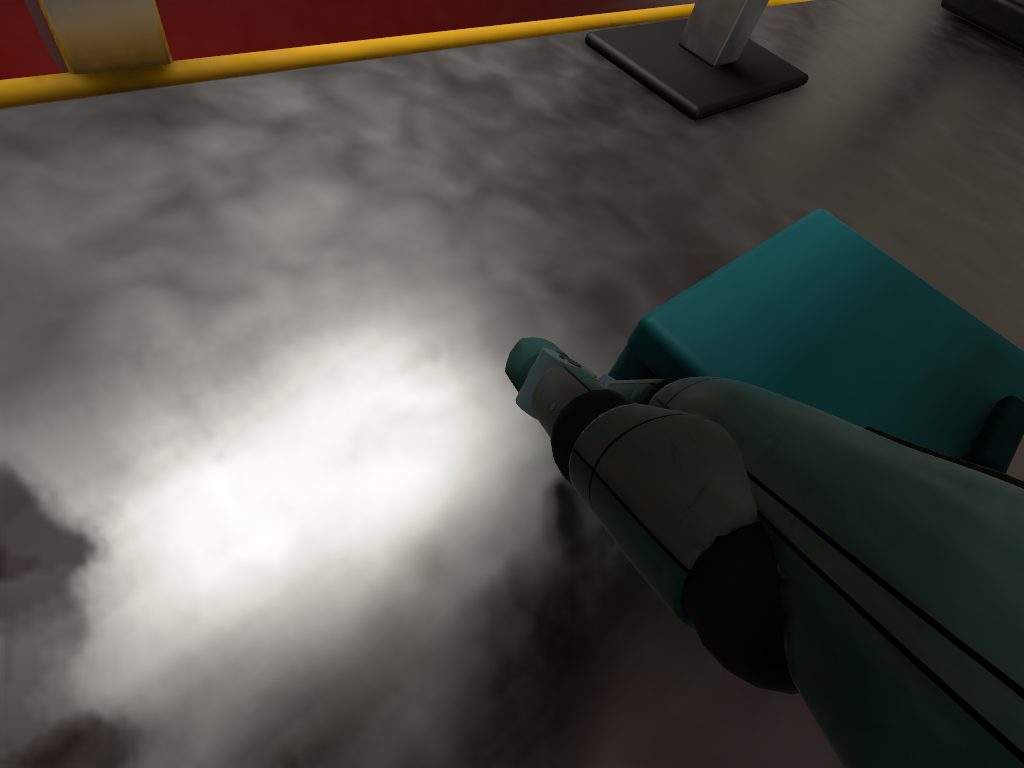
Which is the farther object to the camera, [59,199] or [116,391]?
[59,199]

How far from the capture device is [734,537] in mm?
82

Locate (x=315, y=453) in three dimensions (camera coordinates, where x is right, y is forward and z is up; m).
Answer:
(-0.098, 0.257, -0.035)

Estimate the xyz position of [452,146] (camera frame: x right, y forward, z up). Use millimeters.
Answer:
(-51, 437, 202)

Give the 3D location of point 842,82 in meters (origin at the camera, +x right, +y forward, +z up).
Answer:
(0.484, 0.754, 0.442)

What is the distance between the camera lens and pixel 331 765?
0.190 meters

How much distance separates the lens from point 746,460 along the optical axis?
0.090 metres

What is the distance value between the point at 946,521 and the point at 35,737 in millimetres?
266

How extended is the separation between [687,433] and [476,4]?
2216mm

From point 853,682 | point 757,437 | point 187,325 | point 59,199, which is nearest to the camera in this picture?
point 853,682

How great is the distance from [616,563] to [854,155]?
61.9 cm

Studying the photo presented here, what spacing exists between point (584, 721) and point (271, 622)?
0.137 m

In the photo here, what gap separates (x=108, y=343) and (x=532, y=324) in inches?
9.24

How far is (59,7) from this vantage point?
0.389m

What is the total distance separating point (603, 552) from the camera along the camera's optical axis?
26.1 centimetres

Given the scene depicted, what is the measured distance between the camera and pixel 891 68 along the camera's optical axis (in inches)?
33.41

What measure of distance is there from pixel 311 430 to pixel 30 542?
0.377ft

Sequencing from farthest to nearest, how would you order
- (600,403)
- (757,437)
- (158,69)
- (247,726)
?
1. (158,69)
2. (247,726)
3. (600,403)
4. (757,437)

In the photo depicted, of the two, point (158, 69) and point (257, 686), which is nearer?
point (257, 686)

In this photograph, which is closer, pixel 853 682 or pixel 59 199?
pixel 853 682

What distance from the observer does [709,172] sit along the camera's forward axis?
511mm

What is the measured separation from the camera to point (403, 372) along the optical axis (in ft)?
0.971

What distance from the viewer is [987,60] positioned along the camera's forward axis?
3.362 ft
